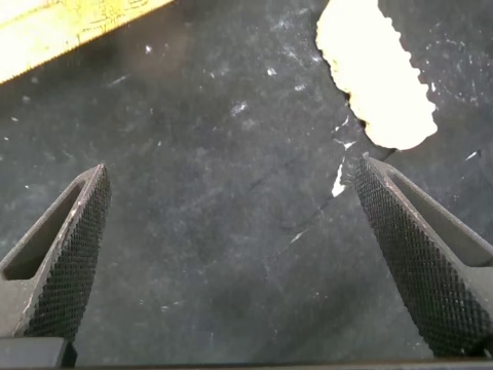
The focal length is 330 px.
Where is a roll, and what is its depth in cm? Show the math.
Pixel: (377, 77)
Edges: (341, 90), (409, 53)
Size in the image = √((409 − 341)² + (90 − 53)²) = 77 px
Actual size ≈ 7.4 cm
Depth = focal length × actual size / size in the image = 330 × 7.4 / 77 = 31.7 cm
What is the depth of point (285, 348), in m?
0.271
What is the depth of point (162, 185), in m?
0.263
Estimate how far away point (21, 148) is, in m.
0.245
